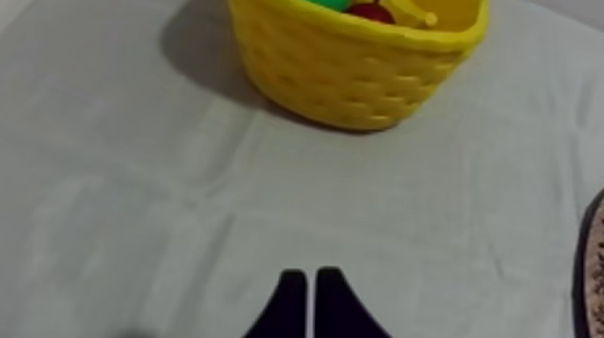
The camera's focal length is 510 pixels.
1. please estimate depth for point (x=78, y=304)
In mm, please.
278mm
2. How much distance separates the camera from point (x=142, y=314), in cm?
28.1cm
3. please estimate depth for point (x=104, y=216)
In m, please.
0.317m
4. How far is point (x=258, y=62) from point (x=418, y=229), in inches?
6.4in
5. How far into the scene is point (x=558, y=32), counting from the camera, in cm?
51.3cm
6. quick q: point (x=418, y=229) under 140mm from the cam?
No
